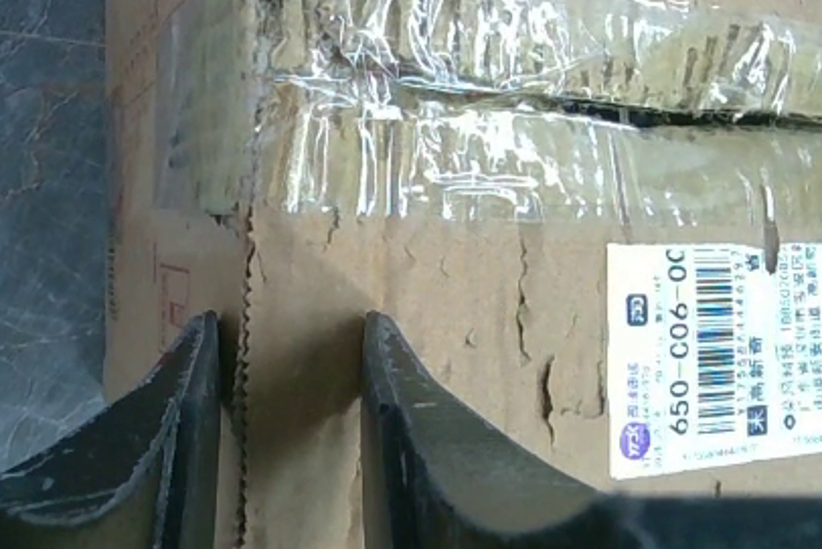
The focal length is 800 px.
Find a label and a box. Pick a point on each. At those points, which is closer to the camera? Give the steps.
Label: at (742, 363), depth ≈ 17.9 cm
Box: at (472, 19), depth ≈ 15.2 cm
Compare the depths: 15.2 < 17.9
Closer: box
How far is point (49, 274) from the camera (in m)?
0.303
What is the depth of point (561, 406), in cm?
16.0
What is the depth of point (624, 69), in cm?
16.7
